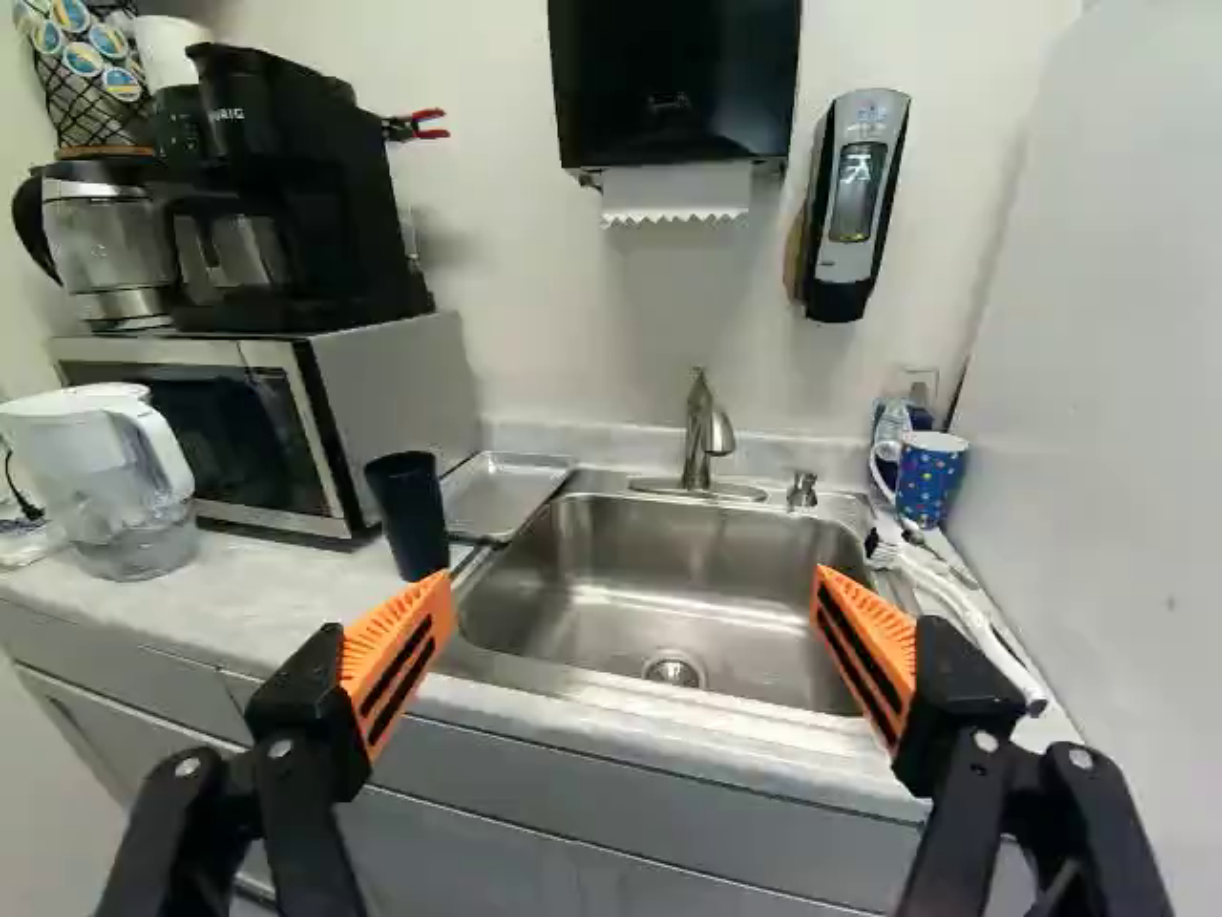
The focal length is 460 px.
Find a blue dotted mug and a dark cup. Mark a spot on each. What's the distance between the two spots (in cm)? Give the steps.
Blue dotted mug: pixel (928, 478), depth ≈ 69.9 cm
Dark cup: pixel (409, 518), depth ≈ 59.9 cm
Gap across the image ≈ 75.2 cm
Depth gap = 69.9 − 59.9 = 10.0 cm
Straight-line distance = √(gap across the image² + depth gap²) = √(75.2² + 10.0²) = 75.9 cm
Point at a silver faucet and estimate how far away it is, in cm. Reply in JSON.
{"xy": [707, 438], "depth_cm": 78.2}
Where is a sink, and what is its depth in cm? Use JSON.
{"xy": [659, 566], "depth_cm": 89.3}
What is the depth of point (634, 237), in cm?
81.9
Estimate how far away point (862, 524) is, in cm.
76.0
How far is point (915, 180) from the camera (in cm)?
68.2
